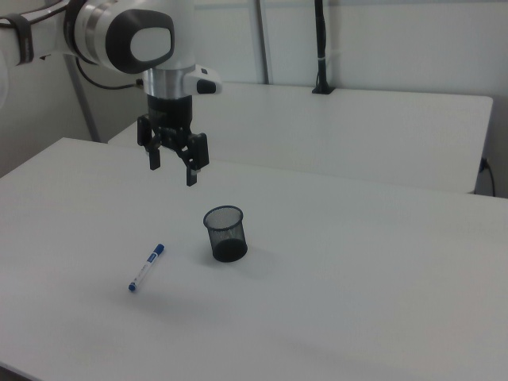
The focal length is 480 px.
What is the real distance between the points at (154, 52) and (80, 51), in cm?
11.3
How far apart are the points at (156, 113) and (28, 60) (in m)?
0.207
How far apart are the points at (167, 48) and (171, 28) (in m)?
0.028
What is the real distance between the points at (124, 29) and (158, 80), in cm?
12.2
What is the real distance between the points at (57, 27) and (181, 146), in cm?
26.7
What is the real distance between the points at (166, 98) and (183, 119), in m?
0.046
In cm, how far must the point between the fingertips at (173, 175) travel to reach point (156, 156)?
5.0
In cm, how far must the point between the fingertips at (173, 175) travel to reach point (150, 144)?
7.1
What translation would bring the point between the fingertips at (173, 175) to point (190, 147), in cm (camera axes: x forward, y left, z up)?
-4.2, -3.7, 5.0
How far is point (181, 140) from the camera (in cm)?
83.4
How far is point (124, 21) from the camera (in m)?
0.649
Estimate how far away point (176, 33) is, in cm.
72.7
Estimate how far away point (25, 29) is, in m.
0.657
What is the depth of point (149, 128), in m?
0.882
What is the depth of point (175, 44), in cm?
73.4
